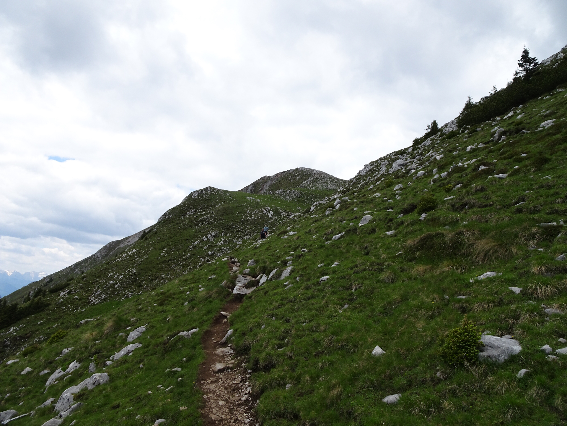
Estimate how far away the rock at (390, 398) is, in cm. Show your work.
Edge pixels: (382, 400), (401, 396)
Actual size ≈ 19.9 cm
Size in the image = √((401 − 382)² + (400 − 396)²) = 19 px
Focal length ≈ 390 px
Distance = focal length × actual size / size in the image = 390 × 19.9 / 19 = 408.5 cm
